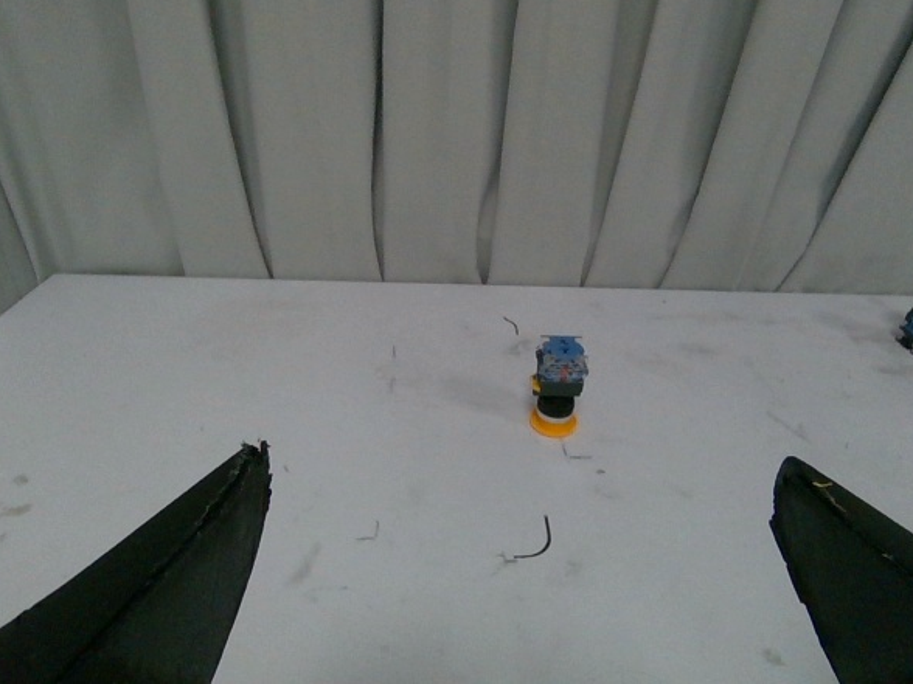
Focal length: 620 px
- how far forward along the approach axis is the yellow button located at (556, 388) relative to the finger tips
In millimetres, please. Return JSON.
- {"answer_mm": 301}
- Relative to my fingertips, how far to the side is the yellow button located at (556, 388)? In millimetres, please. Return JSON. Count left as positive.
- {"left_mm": -66}
